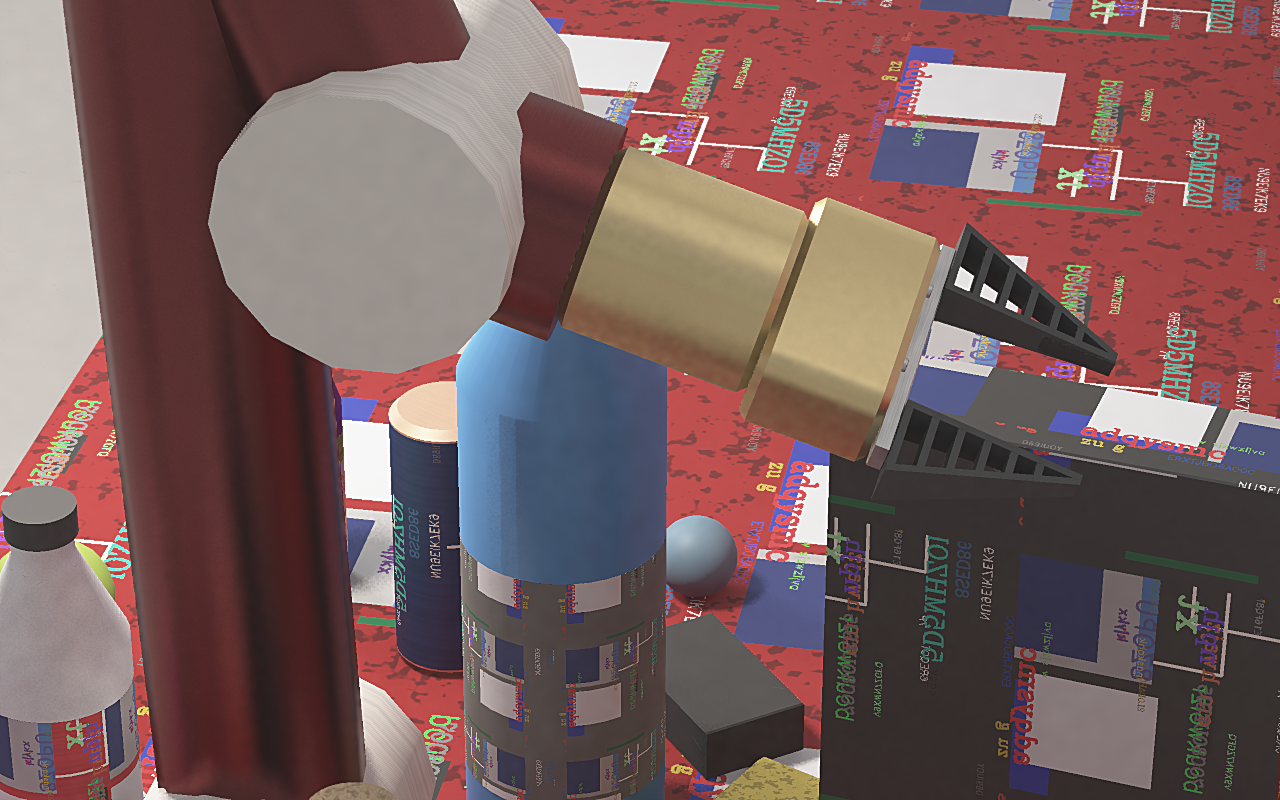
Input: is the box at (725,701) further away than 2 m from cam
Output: nope
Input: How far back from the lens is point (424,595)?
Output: roughly 1.77 m
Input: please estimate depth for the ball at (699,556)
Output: roughly 1.82 m
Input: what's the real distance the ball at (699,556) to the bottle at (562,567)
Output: roughly 0.26 m
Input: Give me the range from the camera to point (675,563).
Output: roughly 1.83 m
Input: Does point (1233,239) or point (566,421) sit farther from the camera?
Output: point (1233,239)
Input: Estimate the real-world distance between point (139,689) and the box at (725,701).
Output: roughly 0.28 m
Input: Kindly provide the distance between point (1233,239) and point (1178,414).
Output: roughly 0.77 m
